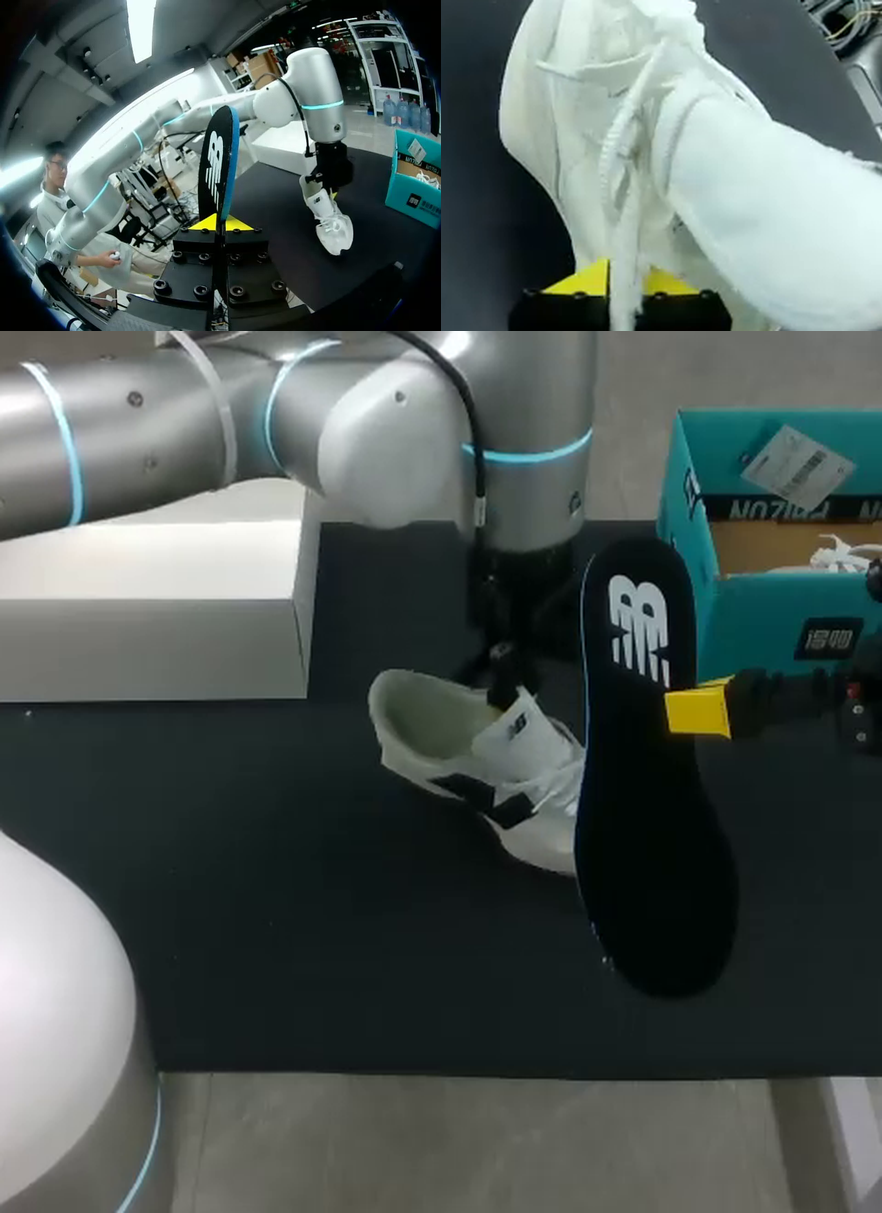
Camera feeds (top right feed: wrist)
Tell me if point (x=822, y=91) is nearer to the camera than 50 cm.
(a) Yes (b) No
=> (a)
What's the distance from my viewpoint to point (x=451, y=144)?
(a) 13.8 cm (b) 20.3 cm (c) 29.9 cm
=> (b)
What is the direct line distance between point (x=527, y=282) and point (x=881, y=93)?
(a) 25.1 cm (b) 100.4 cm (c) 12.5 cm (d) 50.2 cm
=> (b)
